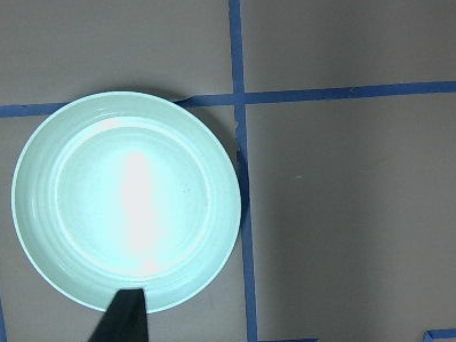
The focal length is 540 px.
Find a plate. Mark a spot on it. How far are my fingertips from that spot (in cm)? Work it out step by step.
Where the fingertips would meet: at (306, 302), depth ≈ 15.9 cm
Plate: at (127, 197), depth ≈ 48.1 cm
Forward = object depth - fingertip depth = 48.1 - 15.9 = 32.2 cm
Right of the fingertips ≈ -13.7 cm
Down from the fingertips ≈ -1.7 cm
Distance = √(forward² + right² + down²) = √(32.2² + (-13.7)² + (-1.7)²) = 35.0 cm
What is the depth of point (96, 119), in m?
0.461
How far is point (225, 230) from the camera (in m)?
0.479
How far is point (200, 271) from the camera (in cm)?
48.4
